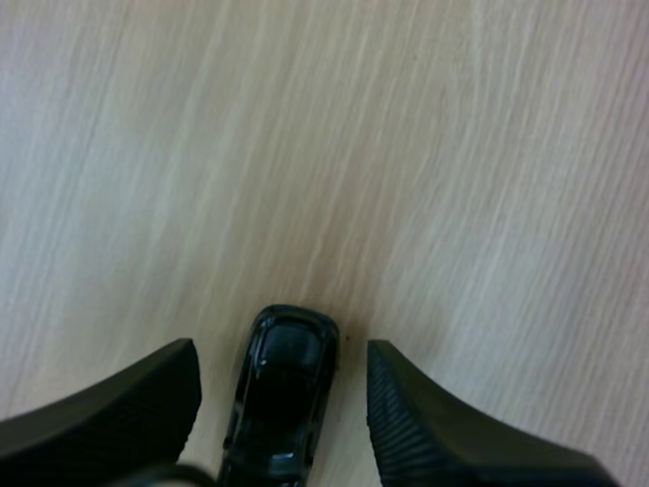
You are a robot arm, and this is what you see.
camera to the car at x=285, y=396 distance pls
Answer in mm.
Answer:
around 112mm
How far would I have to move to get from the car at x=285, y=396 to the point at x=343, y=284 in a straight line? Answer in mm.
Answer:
around 40mm
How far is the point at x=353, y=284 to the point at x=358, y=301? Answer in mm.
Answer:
around 6mm
